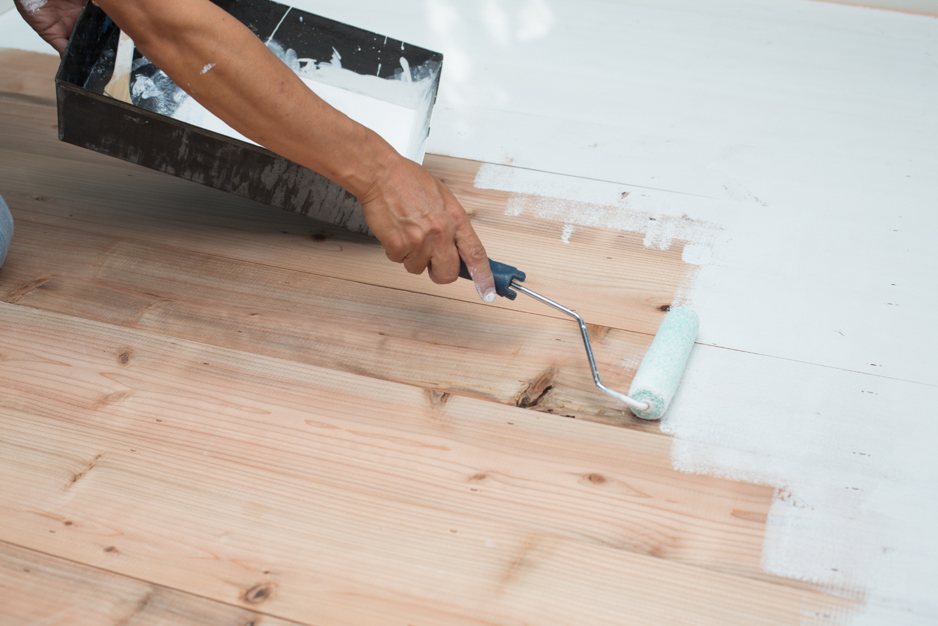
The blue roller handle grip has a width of 2.7 centimetres.
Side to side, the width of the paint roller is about 9.8 centimetres.
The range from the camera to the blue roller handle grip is 84.7 centimetres.
